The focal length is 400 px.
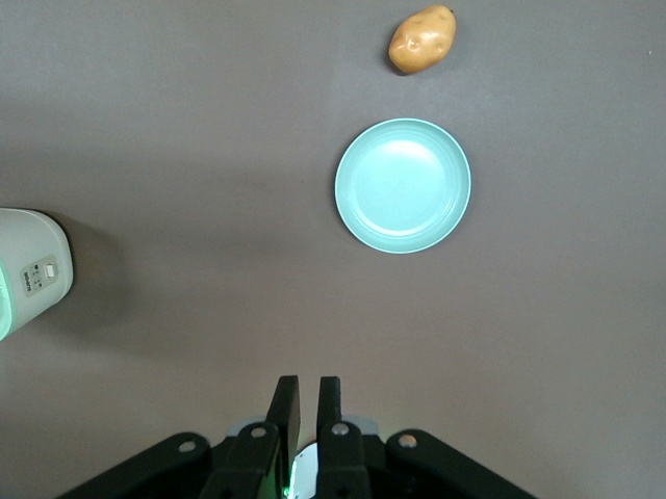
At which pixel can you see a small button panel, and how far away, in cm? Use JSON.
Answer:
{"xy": [42, 274], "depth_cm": 55.8}

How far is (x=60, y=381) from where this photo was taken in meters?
0.71

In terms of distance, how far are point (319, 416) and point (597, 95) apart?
0.65 metres

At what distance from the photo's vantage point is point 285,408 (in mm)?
122

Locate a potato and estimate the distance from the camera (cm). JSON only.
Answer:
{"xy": [423, 40], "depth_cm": 50.3}

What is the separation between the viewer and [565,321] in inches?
26.59

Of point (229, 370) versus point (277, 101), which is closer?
point (277, 101)

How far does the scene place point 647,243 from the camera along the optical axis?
0.63m

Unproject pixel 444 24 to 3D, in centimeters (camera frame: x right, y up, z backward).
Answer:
(13.4, 28.4, -49.9)

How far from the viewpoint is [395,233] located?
622 mm

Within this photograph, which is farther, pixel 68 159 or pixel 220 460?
pixel 68 159

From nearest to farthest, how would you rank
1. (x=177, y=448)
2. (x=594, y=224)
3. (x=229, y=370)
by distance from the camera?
(x=177, y=448), (x=594, y=224), (x=229, y=370)

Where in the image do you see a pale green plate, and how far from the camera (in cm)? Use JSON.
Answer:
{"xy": [403, 185], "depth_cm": 59.9}

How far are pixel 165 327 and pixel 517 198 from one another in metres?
0.61

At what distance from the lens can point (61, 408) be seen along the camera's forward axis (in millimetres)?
731

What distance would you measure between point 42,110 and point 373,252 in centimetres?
53.2

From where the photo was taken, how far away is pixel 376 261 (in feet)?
2.11

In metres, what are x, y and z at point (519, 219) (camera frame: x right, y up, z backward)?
(0.284, 0.047, -0.623)

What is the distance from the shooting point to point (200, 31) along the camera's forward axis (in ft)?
1.79

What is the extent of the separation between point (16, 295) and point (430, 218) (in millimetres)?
574
